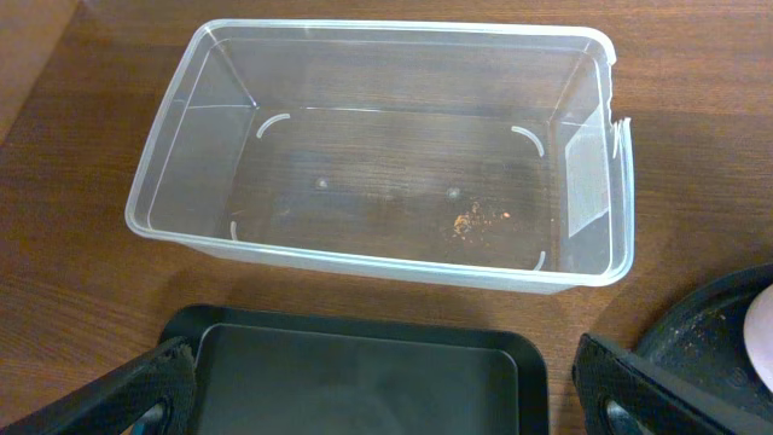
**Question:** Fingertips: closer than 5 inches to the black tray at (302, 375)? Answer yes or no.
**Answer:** no

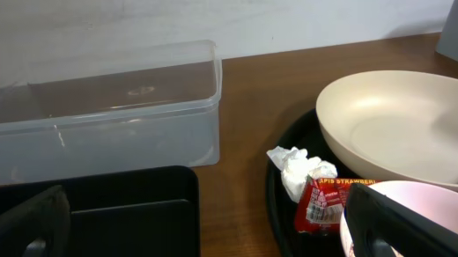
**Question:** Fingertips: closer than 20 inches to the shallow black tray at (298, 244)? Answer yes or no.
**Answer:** yes

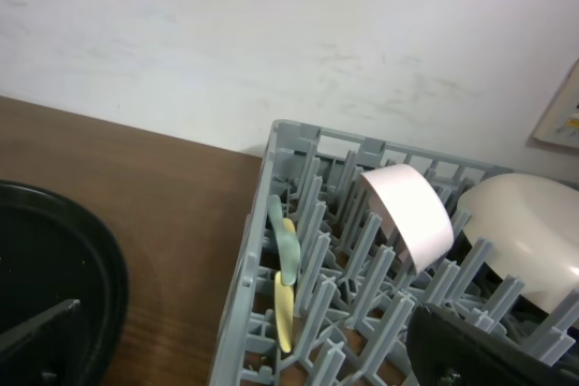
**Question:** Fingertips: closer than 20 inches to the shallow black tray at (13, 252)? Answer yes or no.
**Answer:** yes

